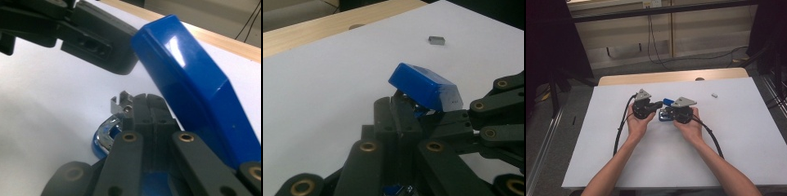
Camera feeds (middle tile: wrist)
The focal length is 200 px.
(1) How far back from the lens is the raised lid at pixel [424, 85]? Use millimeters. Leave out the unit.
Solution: 113
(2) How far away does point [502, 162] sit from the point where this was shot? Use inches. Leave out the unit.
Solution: 7.7
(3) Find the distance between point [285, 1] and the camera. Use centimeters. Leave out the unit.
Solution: 127.8
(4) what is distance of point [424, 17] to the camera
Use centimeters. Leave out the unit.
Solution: 40.9
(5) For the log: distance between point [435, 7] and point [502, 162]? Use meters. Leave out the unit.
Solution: 0.371
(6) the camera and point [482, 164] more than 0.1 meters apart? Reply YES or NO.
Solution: YES
